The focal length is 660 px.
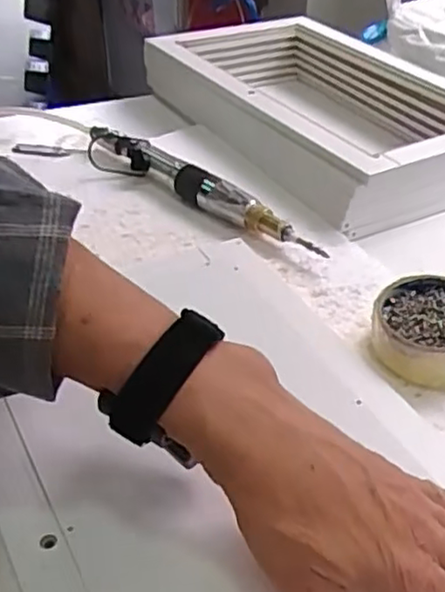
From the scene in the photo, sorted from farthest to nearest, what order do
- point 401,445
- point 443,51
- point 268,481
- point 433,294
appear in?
1. point 443,51
2. point 433,294
3. point 401,445
4. point 268,481

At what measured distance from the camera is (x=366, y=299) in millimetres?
545

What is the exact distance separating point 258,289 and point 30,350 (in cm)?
27.9

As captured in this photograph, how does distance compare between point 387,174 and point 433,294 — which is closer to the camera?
point 433,294

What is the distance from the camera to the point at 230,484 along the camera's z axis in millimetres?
288

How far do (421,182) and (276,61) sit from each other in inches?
15.87

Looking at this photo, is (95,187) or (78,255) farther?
(95,187)

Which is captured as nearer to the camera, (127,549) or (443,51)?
(127,549)

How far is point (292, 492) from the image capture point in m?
0.286

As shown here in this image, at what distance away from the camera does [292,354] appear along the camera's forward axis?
1.594 feet

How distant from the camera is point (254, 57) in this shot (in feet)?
3.132

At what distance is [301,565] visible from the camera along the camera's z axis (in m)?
0.283

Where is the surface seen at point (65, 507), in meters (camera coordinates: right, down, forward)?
(-0.085, 0.116, 0.362)

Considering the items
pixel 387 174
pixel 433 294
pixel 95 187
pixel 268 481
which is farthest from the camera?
pixel 95 187

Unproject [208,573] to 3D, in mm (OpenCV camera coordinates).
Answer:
(-7, 142, 332)

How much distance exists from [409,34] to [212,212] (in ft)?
1.461

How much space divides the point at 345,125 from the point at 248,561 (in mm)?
697

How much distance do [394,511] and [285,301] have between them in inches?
10.26

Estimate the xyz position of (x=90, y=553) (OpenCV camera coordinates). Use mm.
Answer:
(-69, 134, 344)

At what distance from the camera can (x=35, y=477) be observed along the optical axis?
14.92 inches

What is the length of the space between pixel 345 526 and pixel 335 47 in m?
0.795

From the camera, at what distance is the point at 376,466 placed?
319mm

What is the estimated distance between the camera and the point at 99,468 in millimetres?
384
